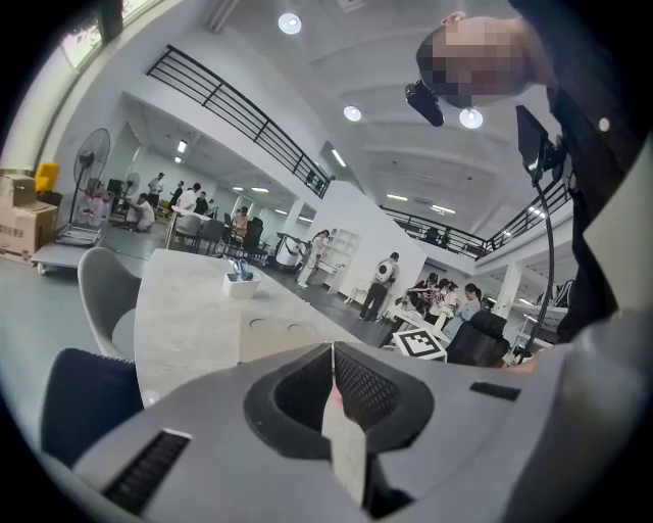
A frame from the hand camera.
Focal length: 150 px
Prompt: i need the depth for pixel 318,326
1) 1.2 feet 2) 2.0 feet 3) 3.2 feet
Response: 2

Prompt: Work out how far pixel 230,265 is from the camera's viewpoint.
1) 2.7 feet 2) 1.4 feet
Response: 1

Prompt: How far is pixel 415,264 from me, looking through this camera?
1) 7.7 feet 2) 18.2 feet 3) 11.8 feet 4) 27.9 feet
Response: 3

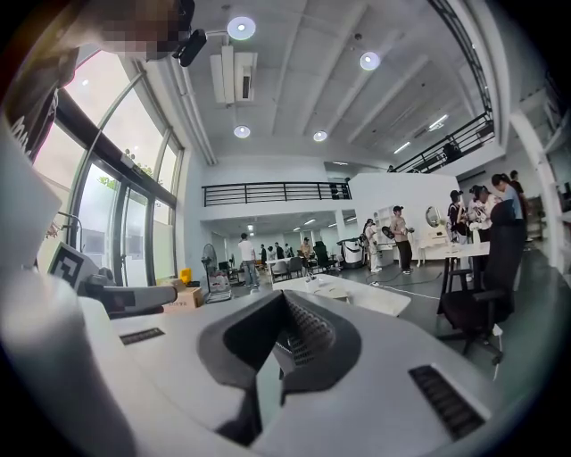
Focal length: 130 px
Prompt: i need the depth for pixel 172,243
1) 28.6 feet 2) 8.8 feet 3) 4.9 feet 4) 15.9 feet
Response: 2

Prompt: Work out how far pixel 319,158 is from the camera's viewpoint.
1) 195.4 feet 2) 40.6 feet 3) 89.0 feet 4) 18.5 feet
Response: 4

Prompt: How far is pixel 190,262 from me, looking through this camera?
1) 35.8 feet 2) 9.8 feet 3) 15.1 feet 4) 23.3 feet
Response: 2

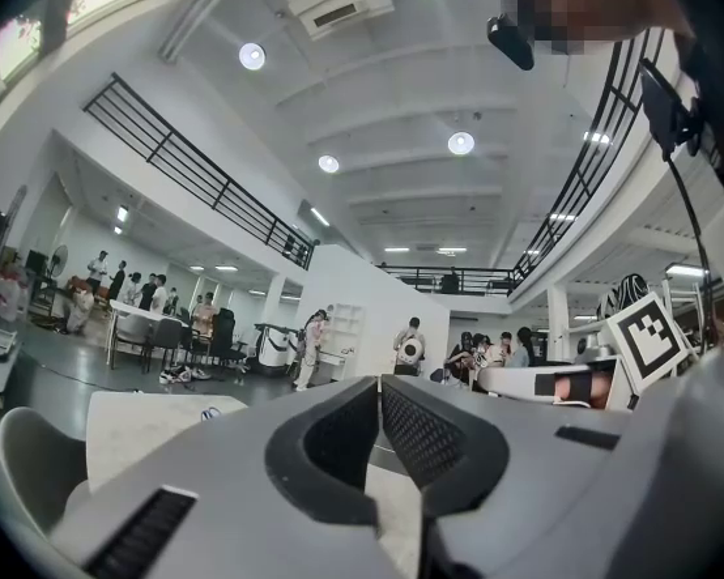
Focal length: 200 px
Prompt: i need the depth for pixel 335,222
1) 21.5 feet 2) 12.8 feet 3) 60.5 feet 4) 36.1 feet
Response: 1

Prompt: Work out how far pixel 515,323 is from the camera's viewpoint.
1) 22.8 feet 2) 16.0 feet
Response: 2

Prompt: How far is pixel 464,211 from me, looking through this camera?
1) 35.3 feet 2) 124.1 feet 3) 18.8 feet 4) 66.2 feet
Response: 3

